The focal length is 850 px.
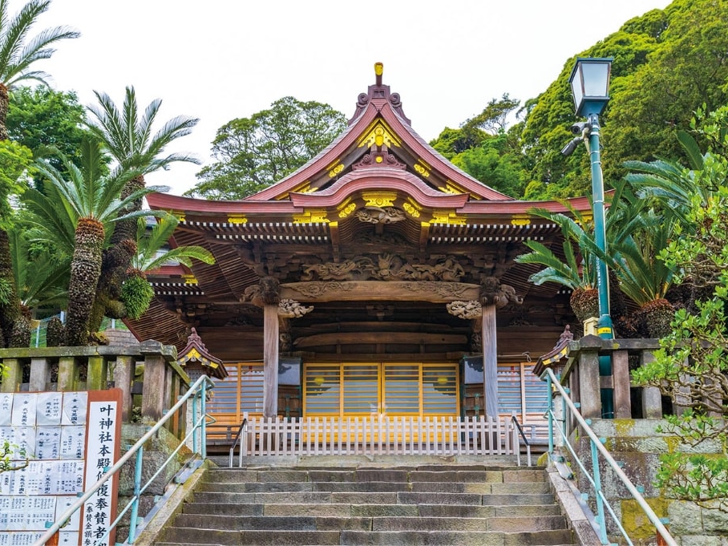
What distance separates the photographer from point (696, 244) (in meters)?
6.38

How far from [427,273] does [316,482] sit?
629cm

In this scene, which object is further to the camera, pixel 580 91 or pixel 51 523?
pixel 580 91

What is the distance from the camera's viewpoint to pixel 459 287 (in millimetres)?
15355

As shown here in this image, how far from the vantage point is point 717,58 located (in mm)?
24338

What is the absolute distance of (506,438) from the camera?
479 inches

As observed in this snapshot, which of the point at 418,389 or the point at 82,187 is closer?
the point at 82,187

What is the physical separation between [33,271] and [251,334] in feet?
15.9

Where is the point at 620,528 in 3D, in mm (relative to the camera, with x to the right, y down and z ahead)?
(2256, 2252, 7476)

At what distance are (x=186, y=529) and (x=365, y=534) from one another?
177 centimetres

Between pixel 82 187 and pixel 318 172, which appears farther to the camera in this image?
pixel 318 172

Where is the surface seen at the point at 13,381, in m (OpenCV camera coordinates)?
(-3.83, 1.18, 9.40)

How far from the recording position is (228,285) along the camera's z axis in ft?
54.8

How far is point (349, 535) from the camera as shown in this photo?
8.35 metres

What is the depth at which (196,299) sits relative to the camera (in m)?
17.1

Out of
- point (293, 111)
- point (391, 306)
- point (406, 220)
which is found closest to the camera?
point (406, 220)

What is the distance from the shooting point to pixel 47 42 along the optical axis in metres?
12.0

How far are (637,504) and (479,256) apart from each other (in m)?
7.67

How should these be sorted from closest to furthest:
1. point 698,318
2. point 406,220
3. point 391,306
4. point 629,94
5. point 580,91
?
1. point 698,318
2. point 580,91
3. point 406,220
4. point 391,306
5. point 629,94

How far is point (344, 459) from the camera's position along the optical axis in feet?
41.3

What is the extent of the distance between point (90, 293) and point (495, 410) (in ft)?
23.0

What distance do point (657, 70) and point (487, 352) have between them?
1389cm

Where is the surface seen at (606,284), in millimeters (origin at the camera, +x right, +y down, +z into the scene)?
(2889, 134, 10114)
